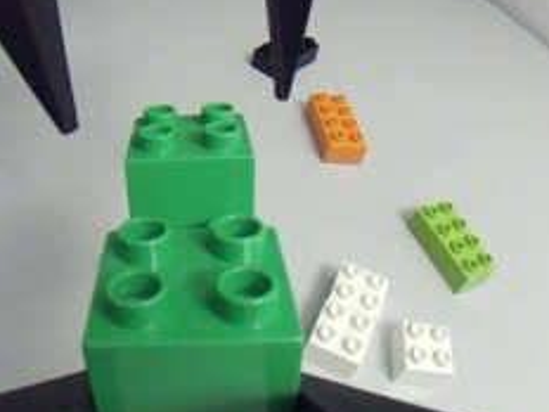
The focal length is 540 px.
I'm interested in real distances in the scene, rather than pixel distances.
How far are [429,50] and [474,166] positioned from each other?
19.9 centimetres

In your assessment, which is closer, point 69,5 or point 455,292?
point 455,292

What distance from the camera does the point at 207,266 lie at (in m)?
0.086

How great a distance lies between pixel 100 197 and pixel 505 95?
45.5cm

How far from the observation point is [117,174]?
1.168 feet

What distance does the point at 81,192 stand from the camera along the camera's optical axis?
33.7cm

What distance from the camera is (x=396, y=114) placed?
0.477m

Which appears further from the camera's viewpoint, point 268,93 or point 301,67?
point 301,67

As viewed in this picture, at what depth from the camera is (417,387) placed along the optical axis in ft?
0.965

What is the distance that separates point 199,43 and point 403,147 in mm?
212

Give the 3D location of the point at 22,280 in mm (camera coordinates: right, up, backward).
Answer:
(-144, -42, -283)

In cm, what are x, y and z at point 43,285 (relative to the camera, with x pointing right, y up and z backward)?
(-13.1, -4.5, -28.5)

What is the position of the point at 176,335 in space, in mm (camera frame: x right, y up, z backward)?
(-13, -18, -72)

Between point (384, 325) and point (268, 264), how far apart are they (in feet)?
0.818

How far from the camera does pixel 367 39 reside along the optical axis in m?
0.572

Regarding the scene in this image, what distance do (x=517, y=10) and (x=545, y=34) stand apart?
2.52 inches

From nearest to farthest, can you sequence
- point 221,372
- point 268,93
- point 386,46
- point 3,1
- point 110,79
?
point 221,372 < point 3,1 < point 110,79 < point 268,93 < point 386,46

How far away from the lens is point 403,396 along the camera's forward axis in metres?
0.288

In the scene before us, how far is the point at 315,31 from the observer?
556 millimetres

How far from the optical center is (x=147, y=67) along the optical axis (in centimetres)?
44.9

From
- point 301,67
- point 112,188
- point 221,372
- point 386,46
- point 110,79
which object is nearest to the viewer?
point 221,372

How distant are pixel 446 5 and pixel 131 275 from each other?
29.56 inches
